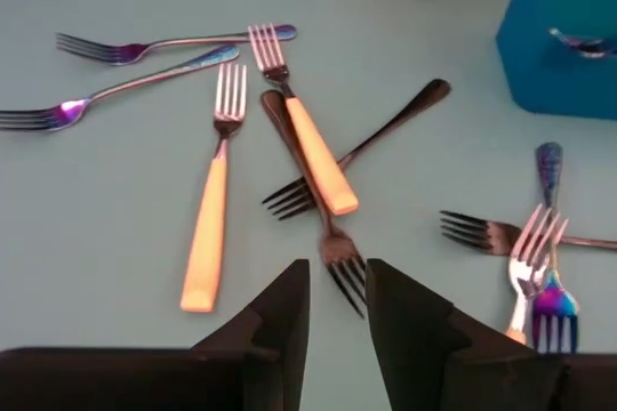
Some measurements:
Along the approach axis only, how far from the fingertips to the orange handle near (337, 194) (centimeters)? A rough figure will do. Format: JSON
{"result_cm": 14}
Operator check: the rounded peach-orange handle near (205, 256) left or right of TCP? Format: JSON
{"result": "left"}
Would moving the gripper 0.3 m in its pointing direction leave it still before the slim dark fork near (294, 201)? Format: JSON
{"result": false}
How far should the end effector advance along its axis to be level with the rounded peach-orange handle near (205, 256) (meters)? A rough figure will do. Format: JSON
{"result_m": 0.11}
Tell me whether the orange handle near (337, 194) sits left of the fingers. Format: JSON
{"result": false}
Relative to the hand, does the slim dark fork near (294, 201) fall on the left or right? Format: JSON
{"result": "left"}
